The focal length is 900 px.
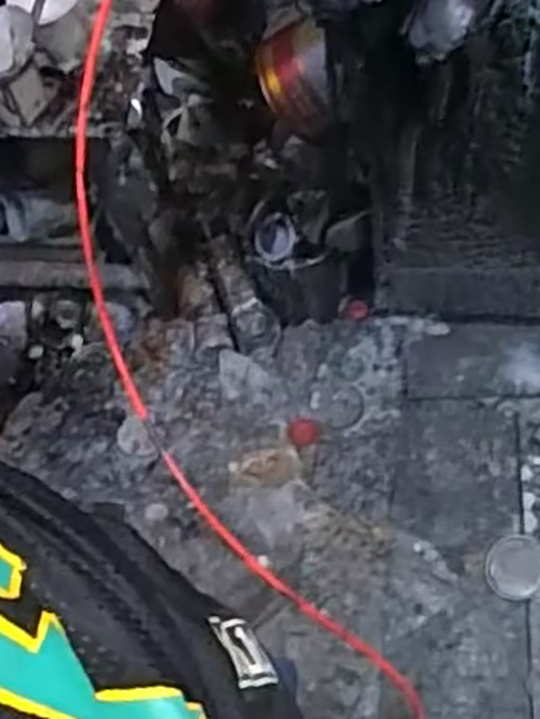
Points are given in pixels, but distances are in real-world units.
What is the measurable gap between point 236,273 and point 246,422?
0.26 metres

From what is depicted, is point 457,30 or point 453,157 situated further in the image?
point 453,157

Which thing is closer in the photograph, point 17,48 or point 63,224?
point 17,48

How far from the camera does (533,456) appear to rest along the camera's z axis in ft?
4.78

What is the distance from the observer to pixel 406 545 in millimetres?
1422

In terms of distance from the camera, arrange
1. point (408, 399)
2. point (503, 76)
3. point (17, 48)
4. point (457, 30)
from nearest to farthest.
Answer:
1. point (457, 30)
2. point (503, 76)
3. point (17, 48)
4. point (408, 399)

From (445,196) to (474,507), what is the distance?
0.52 meters

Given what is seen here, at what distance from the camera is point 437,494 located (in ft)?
4.78

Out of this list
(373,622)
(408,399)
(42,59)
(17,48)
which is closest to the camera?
(17,48)

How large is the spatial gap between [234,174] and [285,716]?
103.9 centimetres

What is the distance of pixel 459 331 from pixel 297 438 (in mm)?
350

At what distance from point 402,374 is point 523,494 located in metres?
0.29

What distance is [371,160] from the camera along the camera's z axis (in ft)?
4.08

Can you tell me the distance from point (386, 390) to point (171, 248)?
45.3cm

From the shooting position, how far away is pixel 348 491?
1481 millimetres

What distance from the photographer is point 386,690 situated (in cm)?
137.3

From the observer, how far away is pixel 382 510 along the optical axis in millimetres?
1459

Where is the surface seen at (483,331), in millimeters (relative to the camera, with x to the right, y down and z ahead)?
(386, -50, 1594)

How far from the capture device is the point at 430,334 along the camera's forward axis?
1.58 meters

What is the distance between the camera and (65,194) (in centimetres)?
144.2

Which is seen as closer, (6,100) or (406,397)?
(6,100)

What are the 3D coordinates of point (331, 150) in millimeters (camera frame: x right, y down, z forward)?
(87, -296, 1251)

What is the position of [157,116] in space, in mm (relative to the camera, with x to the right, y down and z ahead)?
(-185, -403, 1480)
